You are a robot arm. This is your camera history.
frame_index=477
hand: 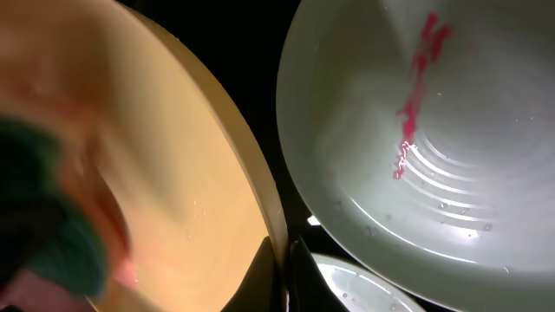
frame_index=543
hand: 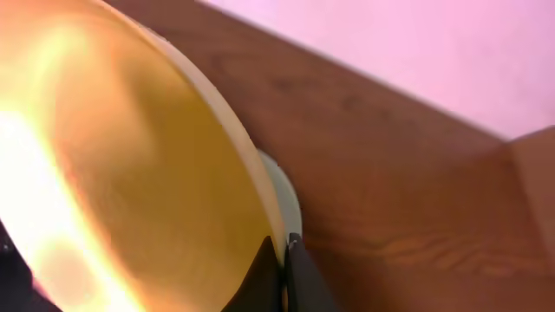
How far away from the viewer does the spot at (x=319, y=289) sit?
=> 0.060 meters
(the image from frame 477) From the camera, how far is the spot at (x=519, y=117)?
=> 0.121 meters
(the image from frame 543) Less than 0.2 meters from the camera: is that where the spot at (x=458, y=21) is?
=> no
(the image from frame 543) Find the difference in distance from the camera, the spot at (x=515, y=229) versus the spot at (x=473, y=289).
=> 0.129 meters
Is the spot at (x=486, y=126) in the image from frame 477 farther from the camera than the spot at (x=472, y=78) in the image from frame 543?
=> no
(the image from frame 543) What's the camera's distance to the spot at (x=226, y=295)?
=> 0.116 meters
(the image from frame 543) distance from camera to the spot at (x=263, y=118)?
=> 0.411 meters
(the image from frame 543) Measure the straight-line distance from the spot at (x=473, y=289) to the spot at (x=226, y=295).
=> 0.540 meters
